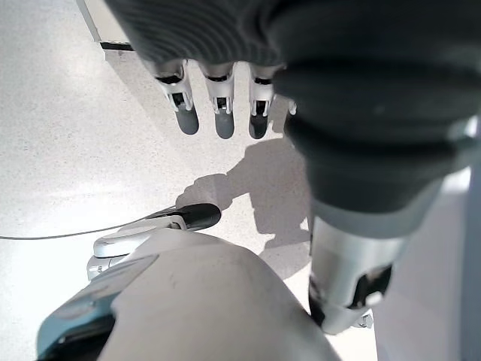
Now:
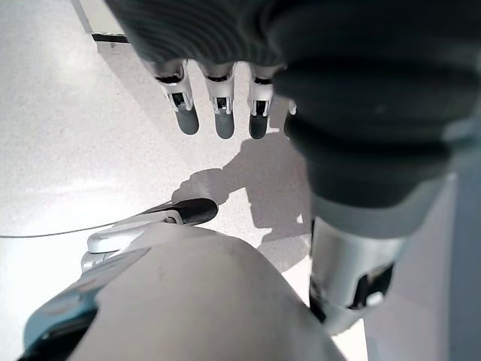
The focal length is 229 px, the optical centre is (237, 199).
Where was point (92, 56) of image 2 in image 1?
[100, 64]
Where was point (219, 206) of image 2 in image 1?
[223, 211]
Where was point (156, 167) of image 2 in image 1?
[161, 172]
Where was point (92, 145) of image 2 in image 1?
[98, 150]
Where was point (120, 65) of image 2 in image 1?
[127, 72]
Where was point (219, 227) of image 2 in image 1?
[222, 233]
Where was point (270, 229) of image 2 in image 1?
[273, 235]
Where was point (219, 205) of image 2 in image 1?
[222, 210]
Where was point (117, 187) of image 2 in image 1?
[122, 192]
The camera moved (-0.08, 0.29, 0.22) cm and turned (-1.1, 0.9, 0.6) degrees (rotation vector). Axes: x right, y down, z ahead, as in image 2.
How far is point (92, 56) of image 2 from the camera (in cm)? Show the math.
Same point in image 1: (100, 64)
Lens distortion: small
Corrected for the turn = (100, 64) rotated by (1.1, -0.9, -0.6) degrees = (92, 58)
Disparity in y = 58 - 56 = 2 px, too small to triangulate
Estimated depth ~ 57.9 cm
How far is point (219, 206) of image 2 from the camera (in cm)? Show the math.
Same point in image 1: (223, 211)
Lens distortion: small
Corrected for the turn = (223, 211) rotated by (1.1, -0.9, -0.6) degrees = (220, 207)
Disparity in x = 220 - 219 = 1 px, too small to triangulate
Estimated depth ~ 64.8 cm
